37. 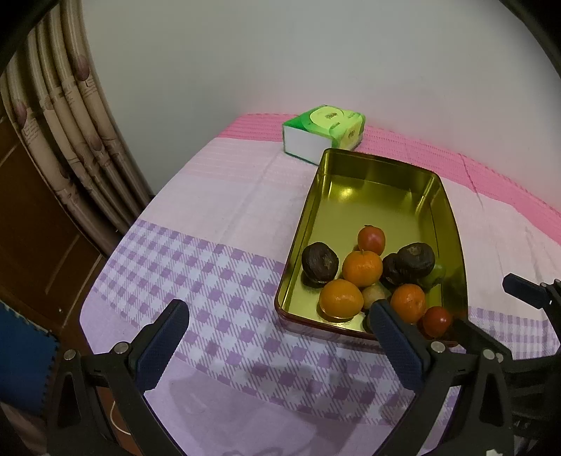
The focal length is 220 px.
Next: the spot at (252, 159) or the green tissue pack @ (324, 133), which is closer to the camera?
the green tissue pack @ (324, 133)
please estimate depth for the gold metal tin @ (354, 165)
288 mm
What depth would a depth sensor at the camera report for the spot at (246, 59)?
379 mm
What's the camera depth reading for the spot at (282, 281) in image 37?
169 mm
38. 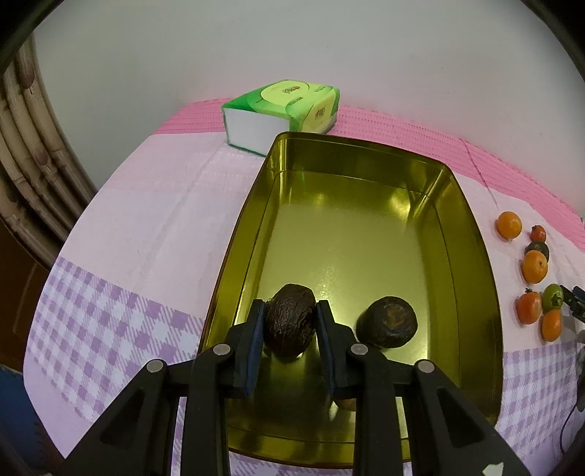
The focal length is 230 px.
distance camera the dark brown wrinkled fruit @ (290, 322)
105 mm
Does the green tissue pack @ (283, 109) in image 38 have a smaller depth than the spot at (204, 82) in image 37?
yes
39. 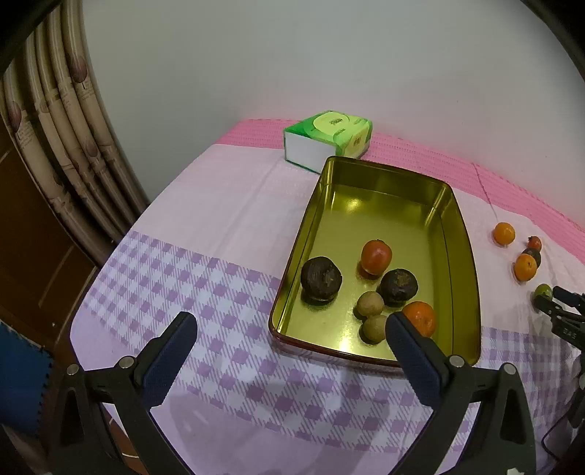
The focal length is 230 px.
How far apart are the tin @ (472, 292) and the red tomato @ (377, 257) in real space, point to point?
104 mm
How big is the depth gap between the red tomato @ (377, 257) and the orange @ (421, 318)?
46 mm
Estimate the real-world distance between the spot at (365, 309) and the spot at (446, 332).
98 mm
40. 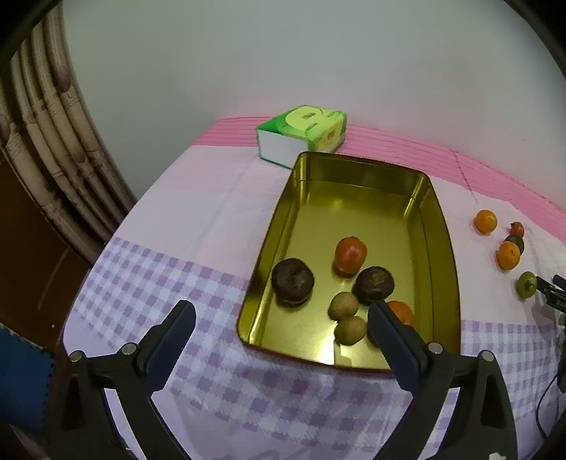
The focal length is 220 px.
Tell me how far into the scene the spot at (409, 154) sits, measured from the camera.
343 mm
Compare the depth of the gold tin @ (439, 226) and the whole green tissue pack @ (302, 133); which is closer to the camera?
the gold tin
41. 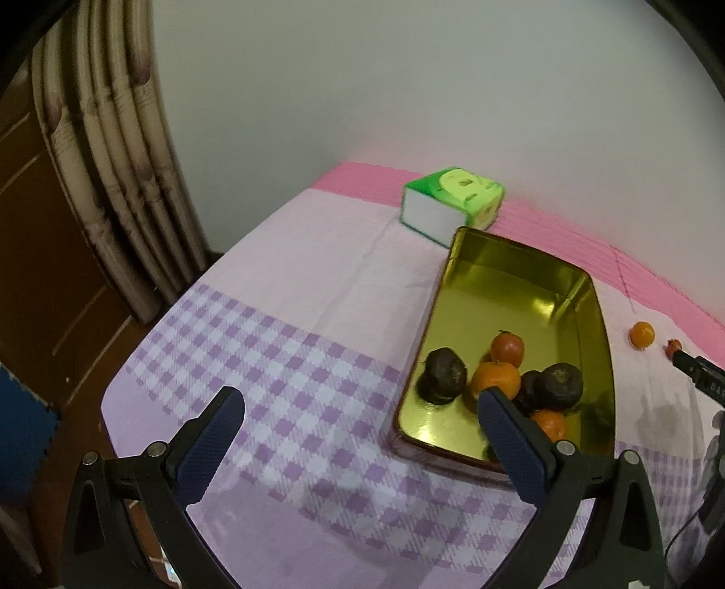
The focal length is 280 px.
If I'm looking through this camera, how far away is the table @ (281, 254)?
326 mm
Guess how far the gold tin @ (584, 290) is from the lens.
246 mm
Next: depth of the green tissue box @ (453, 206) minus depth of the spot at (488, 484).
133 mm
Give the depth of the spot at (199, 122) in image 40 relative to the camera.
516 mm
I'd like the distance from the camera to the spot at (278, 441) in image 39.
134 mm
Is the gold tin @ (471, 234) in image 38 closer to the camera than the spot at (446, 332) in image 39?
yes
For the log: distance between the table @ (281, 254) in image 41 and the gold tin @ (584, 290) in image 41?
367 mm
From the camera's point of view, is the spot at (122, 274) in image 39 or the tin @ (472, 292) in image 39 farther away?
the spot at (122, 274) in image 39
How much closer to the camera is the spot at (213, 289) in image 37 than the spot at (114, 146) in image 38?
278 mm
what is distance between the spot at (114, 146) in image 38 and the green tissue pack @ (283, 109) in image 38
662 mm
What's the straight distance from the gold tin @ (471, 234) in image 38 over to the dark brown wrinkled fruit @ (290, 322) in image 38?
157 mm
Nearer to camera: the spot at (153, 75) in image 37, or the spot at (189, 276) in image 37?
the spot at (189, 276) in image 37
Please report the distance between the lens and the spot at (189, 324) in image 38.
143 mm
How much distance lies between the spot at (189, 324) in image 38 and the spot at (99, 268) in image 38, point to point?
127 mm
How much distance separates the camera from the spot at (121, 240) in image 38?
183 mm
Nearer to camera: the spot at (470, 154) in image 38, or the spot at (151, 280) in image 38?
the spot at (151, 280) in image 38
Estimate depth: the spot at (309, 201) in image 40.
273 mm
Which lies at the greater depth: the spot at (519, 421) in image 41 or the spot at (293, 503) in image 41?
the spot at (293, 503) in image 41
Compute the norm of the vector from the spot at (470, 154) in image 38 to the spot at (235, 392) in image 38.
467 mm
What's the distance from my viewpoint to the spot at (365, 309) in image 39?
184 mm
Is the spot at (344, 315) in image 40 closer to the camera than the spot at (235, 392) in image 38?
no
